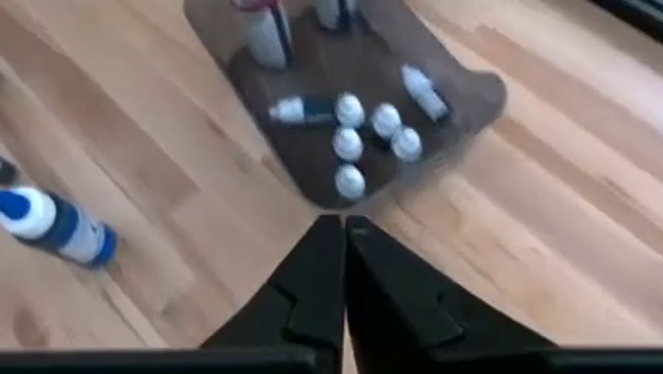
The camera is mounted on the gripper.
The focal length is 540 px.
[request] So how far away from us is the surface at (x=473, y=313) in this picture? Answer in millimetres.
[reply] 68 millimetres
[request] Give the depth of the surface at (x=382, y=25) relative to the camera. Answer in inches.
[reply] 16.9 inches
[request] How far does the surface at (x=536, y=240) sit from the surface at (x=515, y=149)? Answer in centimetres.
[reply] 6.6 centimetres
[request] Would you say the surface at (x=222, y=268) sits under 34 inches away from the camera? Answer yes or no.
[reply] Yes
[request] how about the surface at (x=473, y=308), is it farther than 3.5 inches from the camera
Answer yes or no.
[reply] No
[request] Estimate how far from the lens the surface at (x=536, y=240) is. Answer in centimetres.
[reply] 37.4 centimetres
